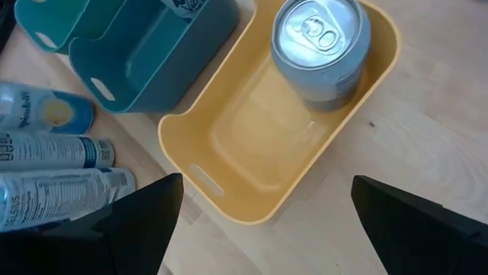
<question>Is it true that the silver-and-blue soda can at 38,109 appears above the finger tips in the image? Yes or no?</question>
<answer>Yes.</answer>
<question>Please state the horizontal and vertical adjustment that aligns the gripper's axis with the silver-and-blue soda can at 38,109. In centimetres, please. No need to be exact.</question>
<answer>Move 28 cm to the left and 2 cm down.</answer>
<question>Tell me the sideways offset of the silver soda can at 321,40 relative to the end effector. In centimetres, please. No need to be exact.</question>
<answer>Probably 4 cm to the right.</answer>
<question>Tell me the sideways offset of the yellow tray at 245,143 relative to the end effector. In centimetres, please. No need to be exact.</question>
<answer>Probably 1 cm to the left.</answer>
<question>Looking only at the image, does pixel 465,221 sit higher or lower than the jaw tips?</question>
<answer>In the image, pixel 465,221 appears lower than the jaw tips.</answer>
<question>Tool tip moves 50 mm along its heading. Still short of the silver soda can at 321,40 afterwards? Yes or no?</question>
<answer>yes</answer>
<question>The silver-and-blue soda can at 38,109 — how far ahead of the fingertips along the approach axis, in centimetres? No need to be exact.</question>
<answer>Looks like 22 cm.</answer>
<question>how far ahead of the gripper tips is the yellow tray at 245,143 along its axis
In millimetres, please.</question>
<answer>Approximately 178 mm.</answer>
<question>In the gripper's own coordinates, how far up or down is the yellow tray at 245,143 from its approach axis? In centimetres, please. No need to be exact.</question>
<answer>For the arm to point straight at the yellow tray at 245,143, its up/down shift in the gripper frame is 5 cm down.</answer>
